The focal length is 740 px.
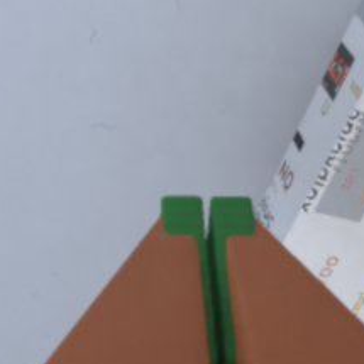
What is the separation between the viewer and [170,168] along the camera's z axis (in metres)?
0.216

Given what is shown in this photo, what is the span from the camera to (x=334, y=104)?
19.5 cm

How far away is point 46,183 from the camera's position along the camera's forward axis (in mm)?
213

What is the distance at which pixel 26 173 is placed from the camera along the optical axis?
210 mm
